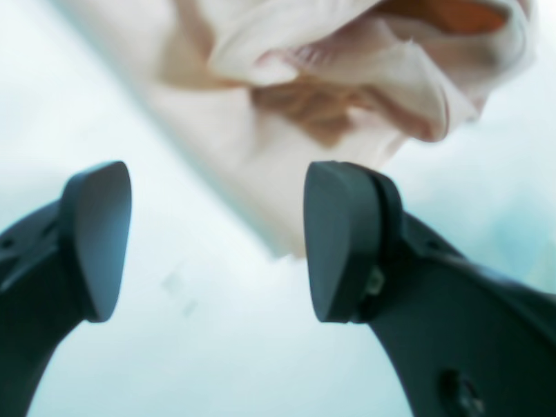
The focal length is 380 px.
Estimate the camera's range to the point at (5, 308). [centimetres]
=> Around 6.0 cm
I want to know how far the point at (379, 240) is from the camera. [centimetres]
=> Around 8.0 cm
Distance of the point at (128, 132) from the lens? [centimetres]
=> Around 17.6 cm
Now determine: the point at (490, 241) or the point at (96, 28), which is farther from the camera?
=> The point at (490, 241)
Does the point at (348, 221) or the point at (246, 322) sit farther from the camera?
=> The point at (246, 322)
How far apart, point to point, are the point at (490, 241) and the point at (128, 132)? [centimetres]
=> Around 28.5 cm
